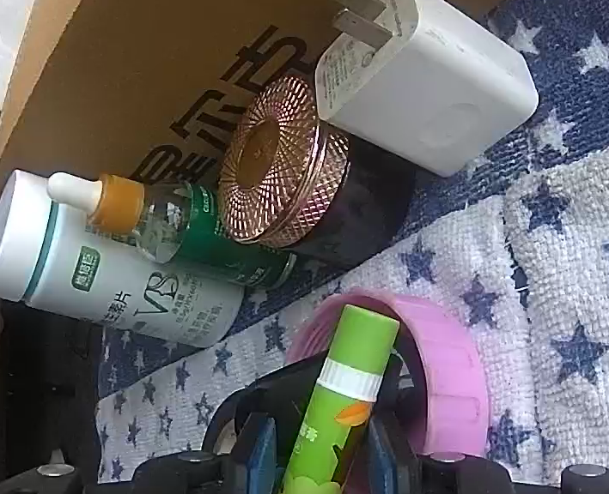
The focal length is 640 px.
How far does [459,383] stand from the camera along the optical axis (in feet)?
0.492

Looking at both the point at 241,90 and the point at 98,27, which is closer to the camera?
the point at 98,27

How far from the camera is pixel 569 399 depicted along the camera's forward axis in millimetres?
135

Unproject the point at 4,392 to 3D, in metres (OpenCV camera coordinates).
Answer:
(-0.913, 0.432, 1.763)

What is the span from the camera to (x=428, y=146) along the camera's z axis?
17.8 centimetres

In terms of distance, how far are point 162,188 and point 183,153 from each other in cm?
2.5

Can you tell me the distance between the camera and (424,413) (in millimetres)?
150

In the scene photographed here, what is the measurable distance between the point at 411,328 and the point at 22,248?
14.4 centimetres

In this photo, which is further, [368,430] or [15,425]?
[15,425]

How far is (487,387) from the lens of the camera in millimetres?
155

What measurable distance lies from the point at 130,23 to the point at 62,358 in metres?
1.965

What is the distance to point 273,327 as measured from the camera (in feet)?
0.791

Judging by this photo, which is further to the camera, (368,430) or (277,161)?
(277,161)

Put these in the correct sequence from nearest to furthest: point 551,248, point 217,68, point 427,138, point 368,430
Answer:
point 368,430 < point 551,248 < point 427,138 < point 217,68

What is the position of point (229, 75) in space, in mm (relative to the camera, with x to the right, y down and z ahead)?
(-25, -58, 210)

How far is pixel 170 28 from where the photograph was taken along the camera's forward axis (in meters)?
0.188

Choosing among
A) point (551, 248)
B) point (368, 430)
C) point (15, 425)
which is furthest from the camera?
point (15, 425)

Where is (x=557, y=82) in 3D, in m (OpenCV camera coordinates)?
(0.069, -0.046, 0.164)

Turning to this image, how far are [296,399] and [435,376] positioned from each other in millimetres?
33

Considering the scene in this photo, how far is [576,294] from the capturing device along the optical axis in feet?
0.458

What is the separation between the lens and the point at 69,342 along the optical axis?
1.946m

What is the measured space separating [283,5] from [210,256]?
93mm

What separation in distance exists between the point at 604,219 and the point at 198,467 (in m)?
0.107
